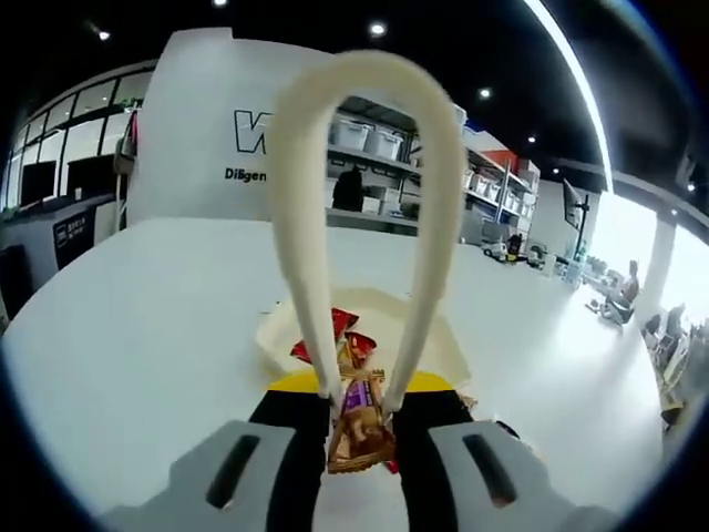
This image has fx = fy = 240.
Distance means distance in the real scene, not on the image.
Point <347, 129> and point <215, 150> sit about 4 ft from each other.
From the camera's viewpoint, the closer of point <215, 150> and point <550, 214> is point <215, 150>.
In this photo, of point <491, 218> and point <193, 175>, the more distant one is point <491, 218>.
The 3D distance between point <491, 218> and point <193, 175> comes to 13 ft.
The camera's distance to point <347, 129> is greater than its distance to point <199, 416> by 5 ft.
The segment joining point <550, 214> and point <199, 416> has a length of 18 ft.
